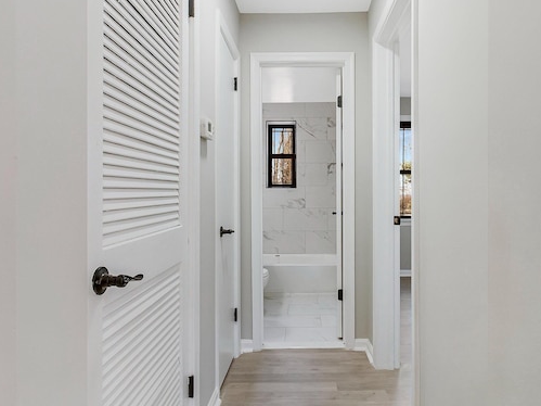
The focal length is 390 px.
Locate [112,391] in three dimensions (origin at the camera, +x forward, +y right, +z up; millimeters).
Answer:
(981, -381, -455)

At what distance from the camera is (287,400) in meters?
2.24

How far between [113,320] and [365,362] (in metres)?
2.19

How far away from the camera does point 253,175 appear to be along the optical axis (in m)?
2.99

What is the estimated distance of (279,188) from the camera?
547cm

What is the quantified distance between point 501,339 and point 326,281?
367 cm

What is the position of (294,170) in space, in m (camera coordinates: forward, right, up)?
(5.45, 0.34, 0.44)

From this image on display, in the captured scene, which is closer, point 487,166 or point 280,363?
point 487,166

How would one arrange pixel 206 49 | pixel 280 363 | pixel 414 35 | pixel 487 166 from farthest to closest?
pixel 280 363
pixel 206 49
pixel 414 35
pixel 487 166

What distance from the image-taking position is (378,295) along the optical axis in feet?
8.66

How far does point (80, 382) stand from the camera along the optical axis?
0.81 meters

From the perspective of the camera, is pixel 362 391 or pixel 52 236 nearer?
pixel 52 236

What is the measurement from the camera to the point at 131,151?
113 centimetres

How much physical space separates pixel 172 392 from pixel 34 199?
1.08 m

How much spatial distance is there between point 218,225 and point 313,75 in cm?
260

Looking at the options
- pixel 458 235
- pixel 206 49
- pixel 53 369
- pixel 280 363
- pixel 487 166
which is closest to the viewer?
pixel 53 369

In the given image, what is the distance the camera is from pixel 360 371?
8.46ft

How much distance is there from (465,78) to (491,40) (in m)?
0.17

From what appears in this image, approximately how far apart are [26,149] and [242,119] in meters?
2.40

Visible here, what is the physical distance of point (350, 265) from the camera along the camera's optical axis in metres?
2.96

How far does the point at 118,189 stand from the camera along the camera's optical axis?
105cm

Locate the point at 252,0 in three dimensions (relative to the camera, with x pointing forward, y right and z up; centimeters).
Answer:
(278, -13, 142)

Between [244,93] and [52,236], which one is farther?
[244,93]
